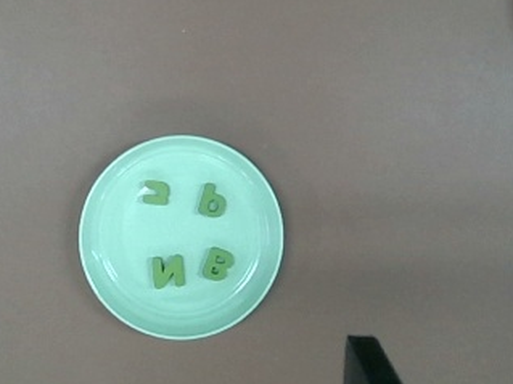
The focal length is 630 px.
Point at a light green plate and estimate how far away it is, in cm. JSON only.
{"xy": [182, 225], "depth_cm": 63.1}
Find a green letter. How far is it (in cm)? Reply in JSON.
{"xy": [164, 269], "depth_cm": 62.5}
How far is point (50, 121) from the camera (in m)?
0.631
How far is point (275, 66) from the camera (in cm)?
64.3
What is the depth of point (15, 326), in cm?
62.5
